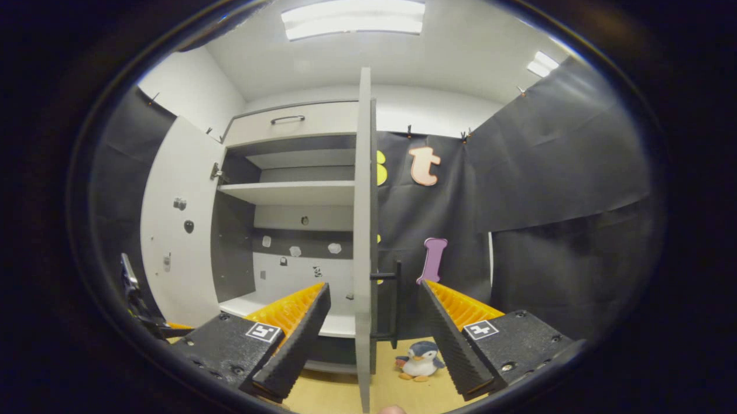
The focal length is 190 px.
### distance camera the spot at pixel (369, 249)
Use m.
0.179 meters

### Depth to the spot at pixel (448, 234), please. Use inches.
37.3 inches

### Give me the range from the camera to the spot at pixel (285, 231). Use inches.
26.9 inches

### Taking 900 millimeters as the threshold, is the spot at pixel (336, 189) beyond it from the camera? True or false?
false

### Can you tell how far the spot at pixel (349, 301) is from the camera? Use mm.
652 millimeters

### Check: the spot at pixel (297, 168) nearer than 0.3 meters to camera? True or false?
false

